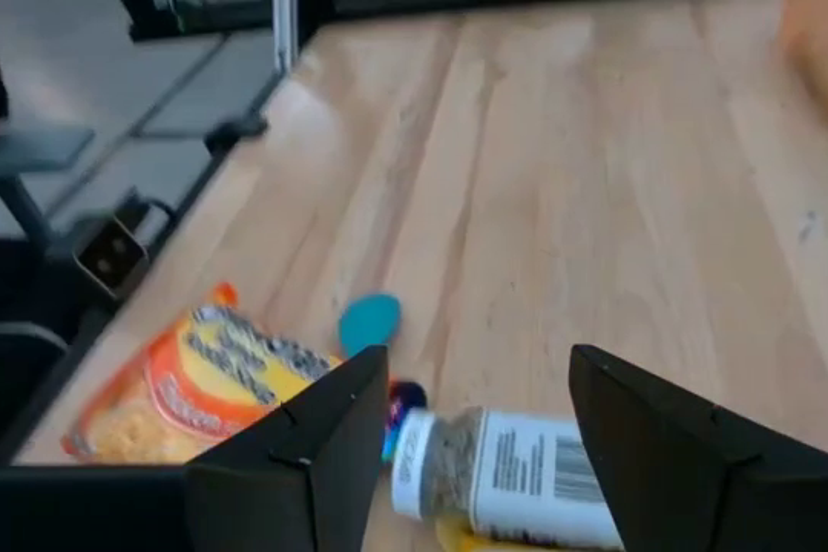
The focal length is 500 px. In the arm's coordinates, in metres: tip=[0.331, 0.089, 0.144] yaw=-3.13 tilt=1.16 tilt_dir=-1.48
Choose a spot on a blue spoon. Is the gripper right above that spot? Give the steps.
Blue spoon: at (370, 321)
Going straight down, the gripper lands at: (510, 524)
Offset right in the image ≈ -0.069 m
Offset up in the image ≈ 0.124 m
Image right, in the arm's axes = (cos(yaw), sin(yaw)) = (cos(-3.13), sin(-3.13)) = (-1.000, -0.012)
Image up, in the arm's axes = (-sin(yaw), cos(yaw)) = (0.012, -1.000)
Move = offset right * image right + offset up * image up = -0.069 * (-1.000, -0.012) + 0.124 * (0.012, -1.000) = (0.070, -0.123) m
New position = tip + move = (0.331, 0.089) + (0.070, -0.123) = (0.401, -0.034) m
Distance to move = sqrt(0.070^2 + (-0.123)^2) = 0.142 m
Lined up (within 0.02 m)? 0.142 >= 0.02, so no
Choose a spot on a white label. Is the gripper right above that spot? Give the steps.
White label: at (508, 466)
Going straight down, the gripper lands at: (510, 524)
Offset right in the image ≈ 0.002 m
Offset up in the image ≈ 0.019 m
Image right, in the arm's axes = (cos(yaw), sin(yaw)) = (cos(-3.13), sin(-3.13)) = (-1.000, -0.012)
Image up, in the arm's axes = (-sin(yaw), cos(yaw)) = (0.012, -1.000)
Move = offset right * image right + offset up * image up = 0.002 * (-1.000, -0.012) + 0.019 * (0.012, -1.000) = (-0.002, -0.019) m
New position = tip + move = (0.331, 0.089) + (-0.002, -0.019) = (0.329, 0.070) m
Distance to move = sqrt((-0.002)^2 + (-0.019)^2) = 0.019 m
Lined up (within 0.02 m)? 0.019 < 0.02, so yes
